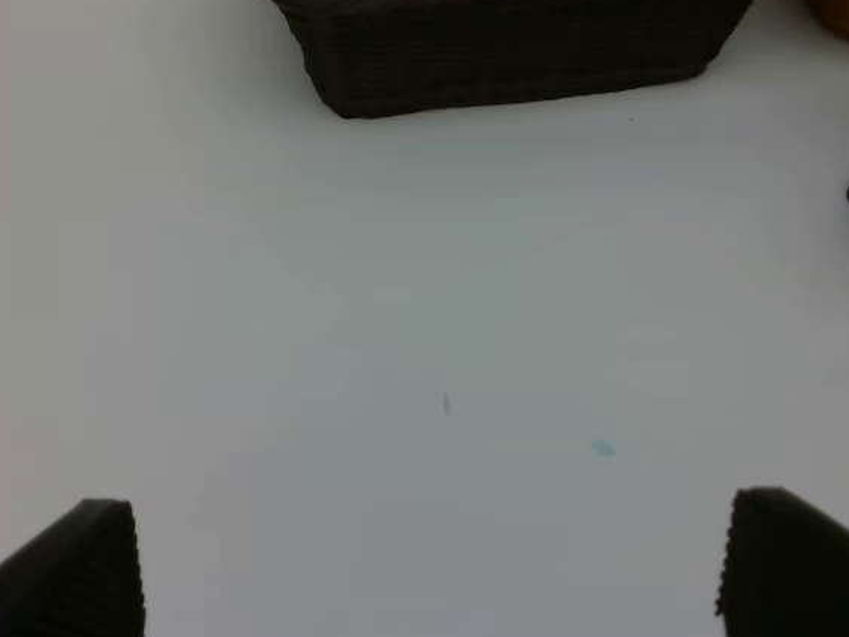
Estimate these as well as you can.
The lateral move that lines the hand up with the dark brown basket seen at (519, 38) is 6.1 cm right.
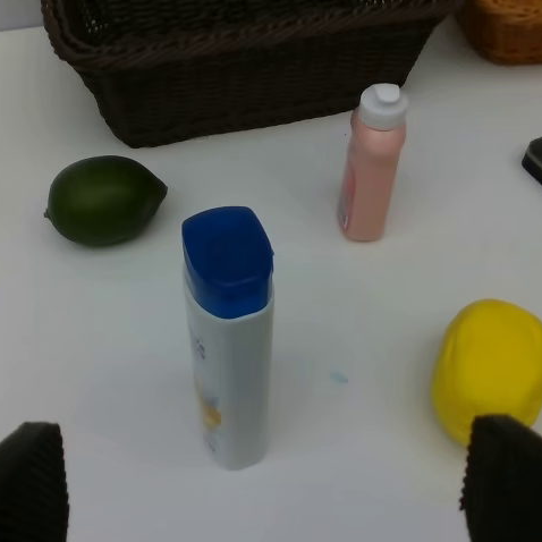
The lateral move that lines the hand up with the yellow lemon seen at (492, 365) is 12.7 cm right.
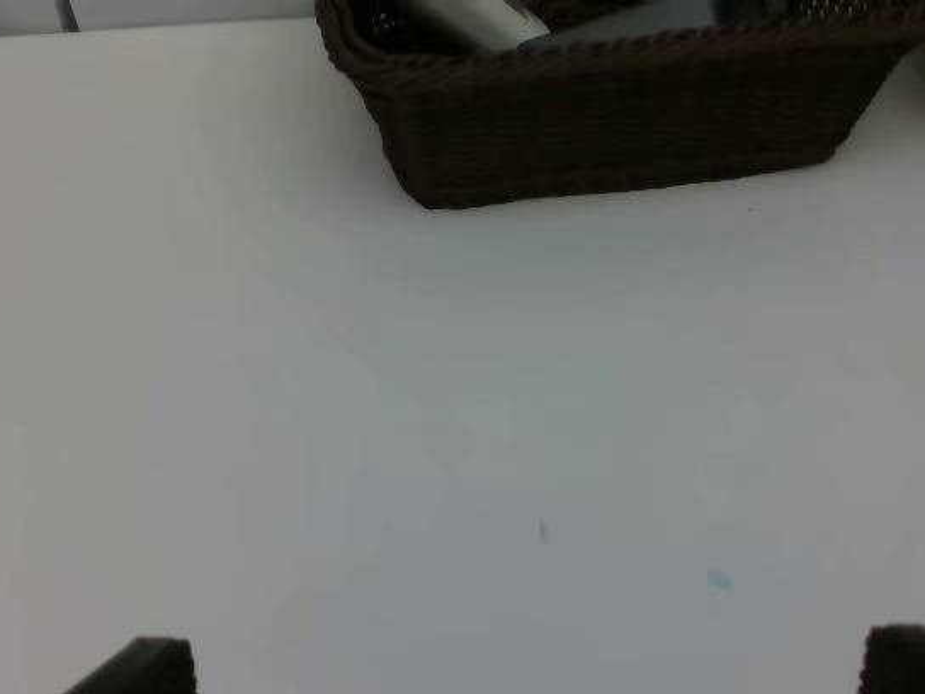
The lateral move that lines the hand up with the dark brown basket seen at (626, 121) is 6.1 cm right.
